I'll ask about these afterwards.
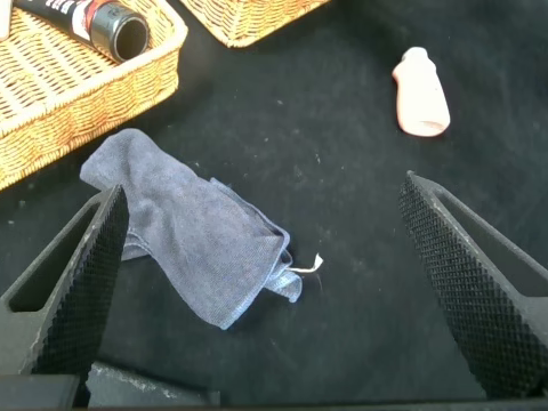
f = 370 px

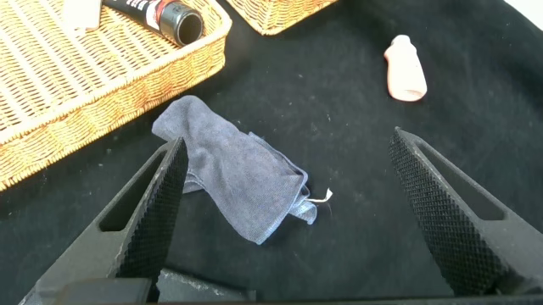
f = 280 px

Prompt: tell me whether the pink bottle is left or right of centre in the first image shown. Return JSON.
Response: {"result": "right"}

